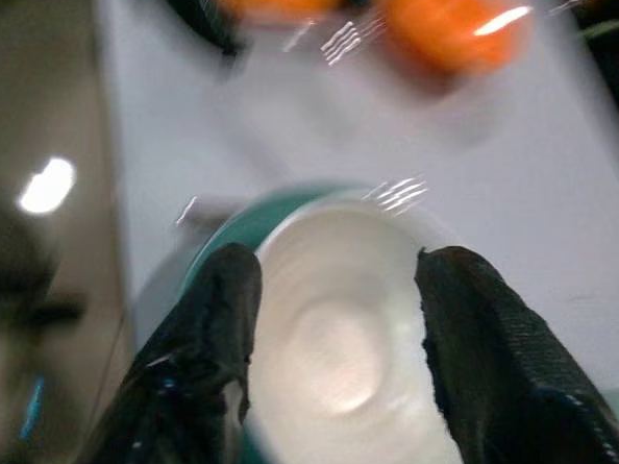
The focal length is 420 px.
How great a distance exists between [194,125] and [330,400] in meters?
0.190

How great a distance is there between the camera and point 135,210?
0.239m

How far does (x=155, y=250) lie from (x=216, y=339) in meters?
0.181

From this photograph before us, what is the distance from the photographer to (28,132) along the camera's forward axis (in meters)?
0.889

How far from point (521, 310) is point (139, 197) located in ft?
0.725

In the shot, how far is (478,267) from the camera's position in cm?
8.3

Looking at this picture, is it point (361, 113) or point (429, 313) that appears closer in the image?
point (429, 313)

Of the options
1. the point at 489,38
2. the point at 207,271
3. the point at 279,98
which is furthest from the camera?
the point at 489,38

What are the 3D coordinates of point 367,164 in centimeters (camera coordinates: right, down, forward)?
(4.7, -5.5, 34.1)

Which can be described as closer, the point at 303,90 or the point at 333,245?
the point at 333,245

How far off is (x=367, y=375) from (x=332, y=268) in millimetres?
65

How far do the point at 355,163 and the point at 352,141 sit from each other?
0.070 ft

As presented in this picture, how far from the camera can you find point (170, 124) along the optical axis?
27.0 cm

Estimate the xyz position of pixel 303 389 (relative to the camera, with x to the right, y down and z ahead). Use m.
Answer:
(-0.003, 0.083, 0.222)

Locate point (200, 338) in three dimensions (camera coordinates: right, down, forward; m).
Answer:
(-0.017, 0.017, 0.067)

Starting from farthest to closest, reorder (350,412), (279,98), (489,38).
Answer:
1. (489,38)
2. (279,98)
3. (350,412)

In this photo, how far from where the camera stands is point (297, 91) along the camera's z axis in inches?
13.12

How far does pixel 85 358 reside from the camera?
843mm

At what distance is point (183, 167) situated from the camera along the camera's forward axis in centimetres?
26.2

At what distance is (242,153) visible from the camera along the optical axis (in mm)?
286

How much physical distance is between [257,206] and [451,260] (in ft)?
0.533

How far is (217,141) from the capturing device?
281mm

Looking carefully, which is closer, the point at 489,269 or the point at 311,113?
the point at 489,269
